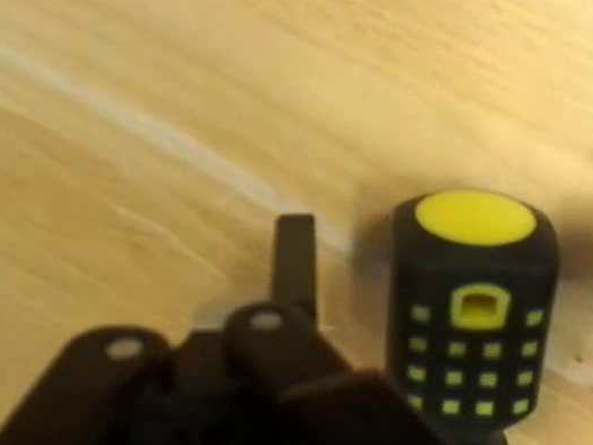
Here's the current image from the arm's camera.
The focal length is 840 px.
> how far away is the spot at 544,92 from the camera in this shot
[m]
0.170
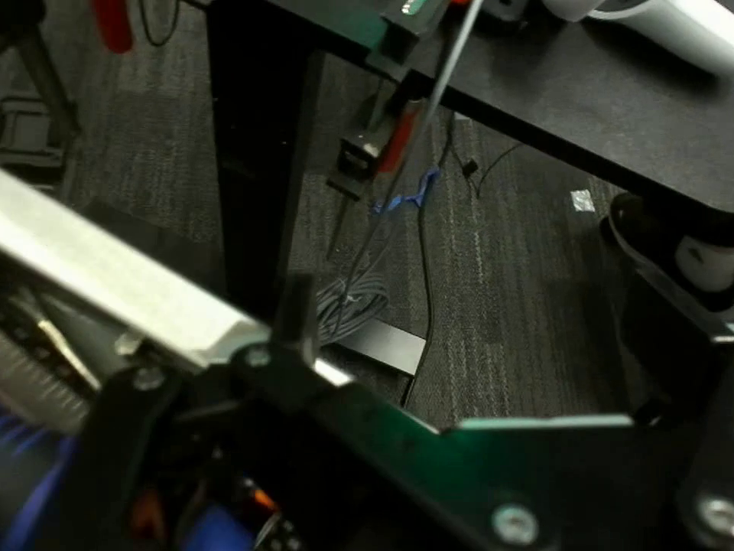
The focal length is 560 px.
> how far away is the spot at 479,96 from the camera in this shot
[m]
0.337
